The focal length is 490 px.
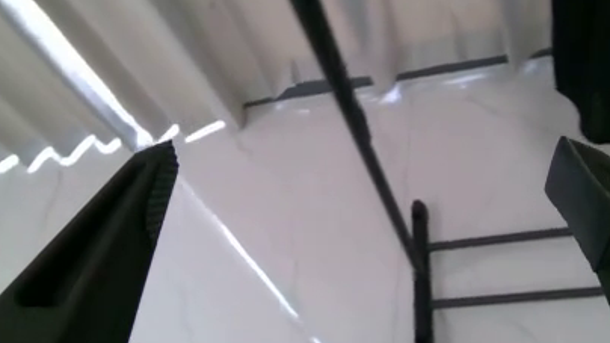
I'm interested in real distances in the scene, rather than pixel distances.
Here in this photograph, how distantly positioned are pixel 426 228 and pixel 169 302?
70.5cm

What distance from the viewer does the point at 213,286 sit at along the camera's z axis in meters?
1.306

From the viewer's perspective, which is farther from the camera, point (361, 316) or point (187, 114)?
point (187, 114)

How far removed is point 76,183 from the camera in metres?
1.806

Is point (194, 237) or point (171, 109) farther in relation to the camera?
point (171, 109)

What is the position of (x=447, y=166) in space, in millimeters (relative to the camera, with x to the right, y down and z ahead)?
(379, -12, 1283)

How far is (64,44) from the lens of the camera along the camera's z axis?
4.940 ft

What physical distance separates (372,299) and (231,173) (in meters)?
0.660

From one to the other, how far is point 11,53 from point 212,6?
0.700m

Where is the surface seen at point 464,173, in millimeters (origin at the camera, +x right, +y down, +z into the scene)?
(413, 4, 1250)

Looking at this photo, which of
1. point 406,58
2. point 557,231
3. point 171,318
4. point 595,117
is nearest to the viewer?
point 595,117

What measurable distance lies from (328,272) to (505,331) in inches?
16.78

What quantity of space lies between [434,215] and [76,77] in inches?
47.92

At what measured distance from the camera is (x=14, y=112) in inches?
72.64

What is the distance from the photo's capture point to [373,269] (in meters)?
1.169

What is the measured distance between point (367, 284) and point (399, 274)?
0.078 meters

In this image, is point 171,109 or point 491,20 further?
point 171,109

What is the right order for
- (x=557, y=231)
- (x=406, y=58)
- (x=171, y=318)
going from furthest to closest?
(x=406, y=58) → (x=171, y=318) → (x=557, y=231)

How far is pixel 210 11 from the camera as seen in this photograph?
1491 millimetres

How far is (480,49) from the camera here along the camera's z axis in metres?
1.428

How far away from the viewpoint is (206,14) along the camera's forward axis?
59.05 inches

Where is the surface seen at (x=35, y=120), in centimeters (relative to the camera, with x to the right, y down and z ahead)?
(-100.9, -19.3, 186.6)

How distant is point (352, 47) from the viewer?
1.491 metres
